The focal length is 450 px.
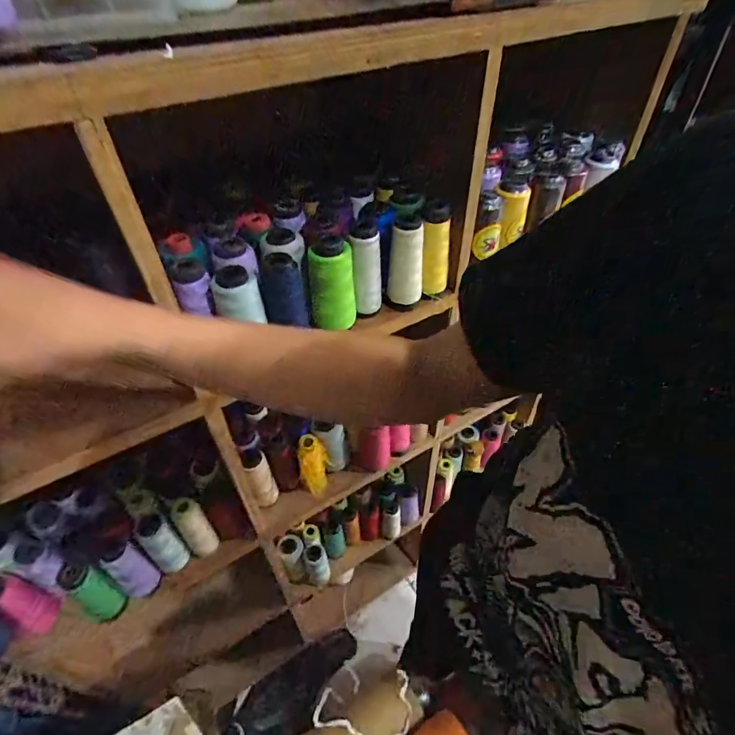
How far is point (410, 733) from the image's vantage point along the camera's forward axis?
0.264m

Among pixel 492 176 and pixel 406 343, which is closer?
pixel 406 343

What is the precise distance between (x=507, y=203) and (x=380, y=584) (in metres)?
1.097

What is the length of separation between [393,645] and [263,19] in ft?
4.311

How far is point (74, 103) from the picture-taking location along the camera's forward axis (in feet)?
0.890

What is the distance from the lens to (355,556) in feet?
3.252

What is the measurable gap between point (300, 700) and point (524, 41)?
130.0 cm

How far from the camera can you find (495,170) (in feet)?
1.911

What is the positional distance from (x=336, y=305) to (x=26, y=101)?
0.967 feet

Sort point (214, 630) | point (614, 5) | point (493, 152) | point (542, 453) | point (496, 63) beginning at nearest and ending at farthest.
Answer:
1. point (542, 453)
2. point (496, 63)
3. point (614, 5)
4. point (493, 152)
5. point (214, 630)

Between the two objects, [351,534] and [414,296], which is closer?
[414,296]

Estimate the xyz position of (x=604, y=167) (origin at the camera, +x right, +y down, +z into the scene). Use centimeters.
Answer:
(33.4, -28.2, 63.6)

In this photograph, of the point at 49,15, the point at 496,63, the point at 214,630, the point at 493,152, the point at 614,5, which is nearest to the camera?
the point at 49,15

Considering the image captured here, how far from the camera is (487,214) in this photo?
0.531m

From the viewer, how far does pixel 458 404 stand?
1.226 ft

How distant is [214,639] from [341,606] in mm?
383

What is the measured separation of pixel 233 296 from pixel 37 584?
503mm

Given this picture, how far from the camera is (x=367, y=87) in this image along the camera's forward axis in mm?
403

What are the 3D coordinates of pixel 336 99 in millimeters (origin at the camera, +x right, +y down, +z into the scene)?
(-29, -255, 428)

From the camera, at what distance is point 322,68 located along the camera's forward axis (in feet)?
1.115

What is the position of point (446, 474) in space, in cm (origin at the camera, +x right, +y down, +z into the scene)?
(17.5, 23.7, 100.3)

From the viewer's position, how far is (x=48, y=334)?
24.0 centimetres

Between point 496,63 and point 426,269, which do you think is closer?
point 496,63
